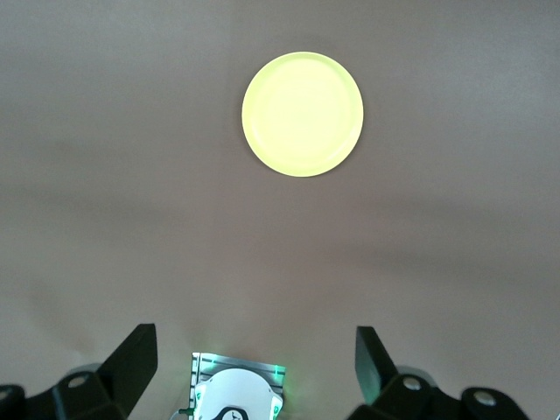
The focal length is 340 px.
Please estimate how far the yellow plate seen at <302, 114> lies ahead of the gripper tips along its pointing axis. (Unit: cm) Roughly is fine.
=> 39 centimeters
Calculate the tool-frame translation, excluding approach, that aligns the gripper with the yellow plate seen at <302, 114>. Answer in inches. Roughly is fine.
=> right: 2 inches; up: 7 inches
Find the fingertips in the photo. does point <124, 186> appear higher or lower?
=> higher
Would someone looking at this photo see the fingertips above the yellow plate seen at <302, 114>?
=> no
